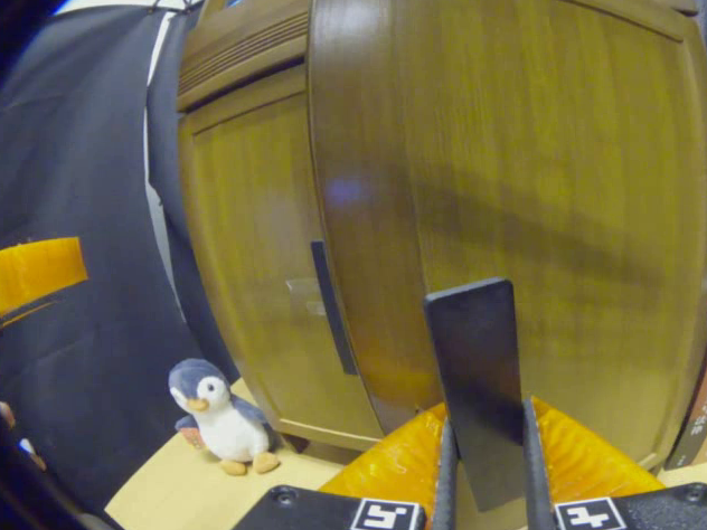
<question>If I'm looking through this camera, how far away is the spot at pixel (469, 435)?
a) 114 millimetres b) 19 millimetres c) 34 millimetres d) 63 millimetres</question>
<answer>a</answer>
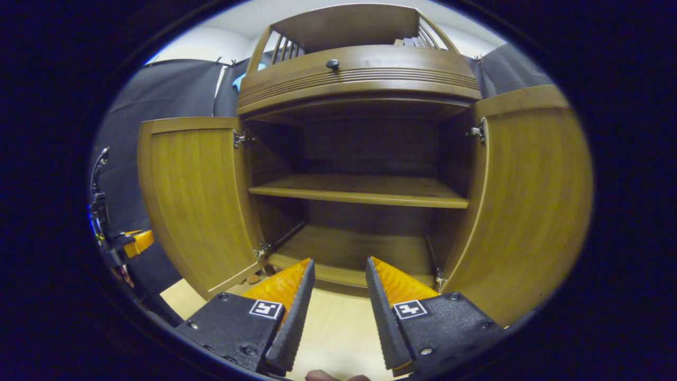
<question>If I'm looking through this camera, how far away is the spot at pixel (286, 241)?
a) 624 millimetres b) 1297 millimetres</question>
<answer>a</answer>
